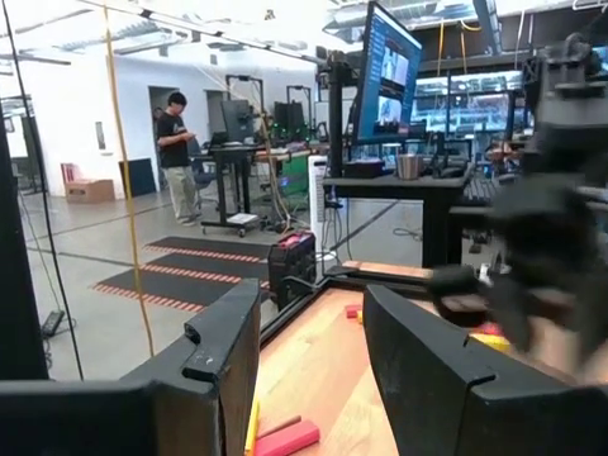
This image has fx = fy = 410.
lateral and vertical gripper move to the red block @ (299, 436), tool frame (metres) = right: 0.005, then down: 0.294
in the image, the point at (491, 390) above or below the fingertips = below
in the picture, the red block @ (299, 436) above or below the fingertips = below
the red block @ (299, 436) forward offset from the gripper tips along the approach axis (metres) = 0.235
